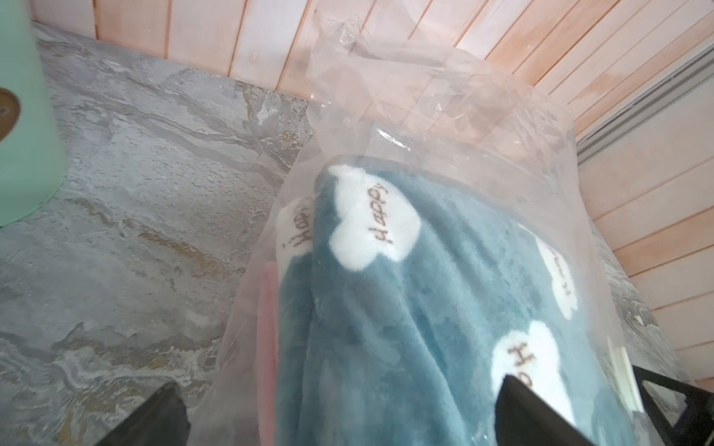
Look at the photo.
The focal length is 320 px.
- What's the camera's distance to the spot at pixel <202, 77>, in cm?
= 34.0
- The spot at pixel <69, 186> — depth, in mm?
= 224
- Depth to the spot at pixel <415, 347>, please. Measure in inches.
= 5.5
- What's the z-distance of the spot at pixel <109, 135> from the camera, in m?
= 0.257
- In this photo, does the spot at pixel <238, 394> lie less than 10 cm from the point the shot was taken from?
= No.
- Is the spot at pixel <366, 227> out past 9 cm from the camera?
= Yes.
